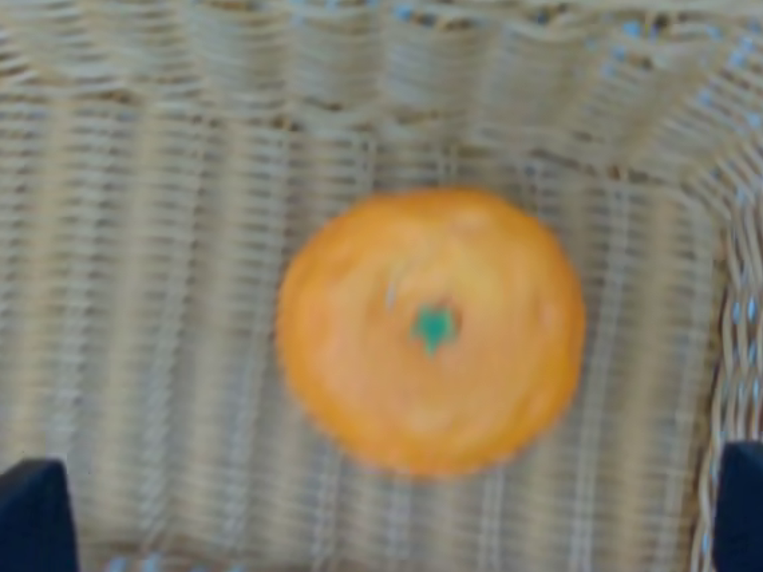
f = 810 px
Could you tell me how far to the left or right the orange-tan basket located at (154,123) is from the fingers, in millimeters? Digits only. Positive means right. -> -61
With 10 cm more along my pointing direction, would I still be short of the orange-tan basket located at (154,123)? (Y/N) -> Y.
